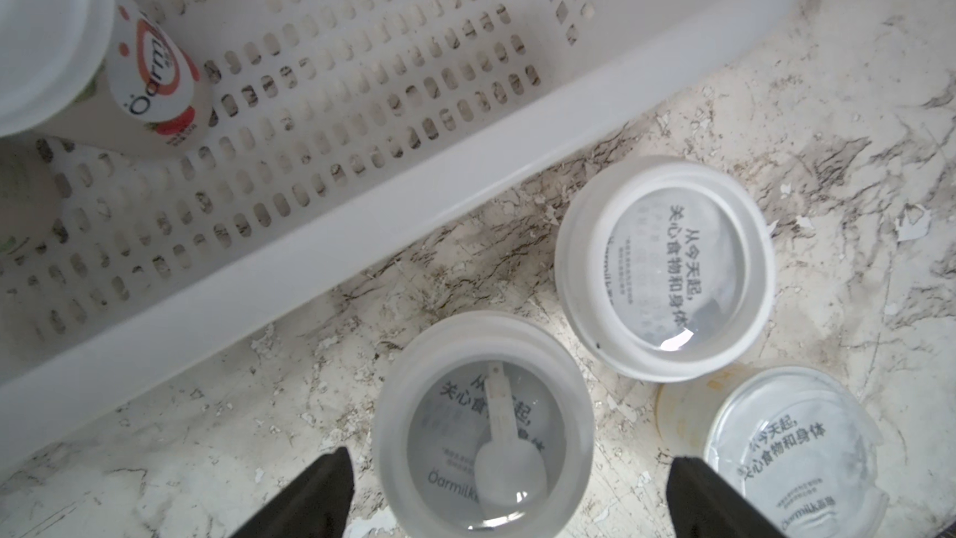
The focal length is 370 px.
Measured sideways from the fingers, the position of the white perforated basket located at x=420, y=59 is 0.043 m left.
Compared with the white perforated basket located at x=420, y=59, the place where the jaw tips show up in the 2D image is lower.
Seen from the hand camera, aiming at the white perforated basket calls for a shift up.
